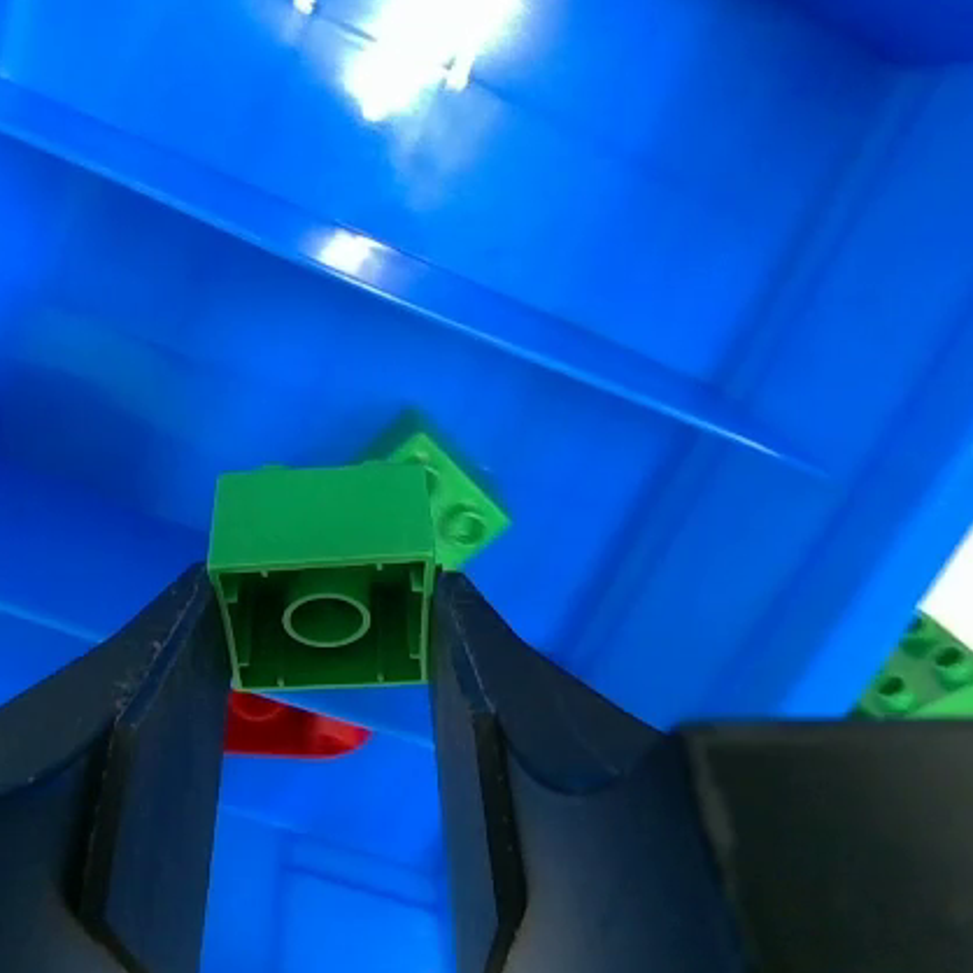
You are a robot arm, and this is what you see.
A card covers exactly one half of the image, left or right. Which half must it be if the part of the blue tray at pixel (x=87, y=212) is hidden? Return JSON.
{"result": "left"}

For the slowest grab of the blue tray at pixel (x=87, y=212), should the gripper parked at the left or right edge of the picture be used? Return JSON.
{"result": "right"}

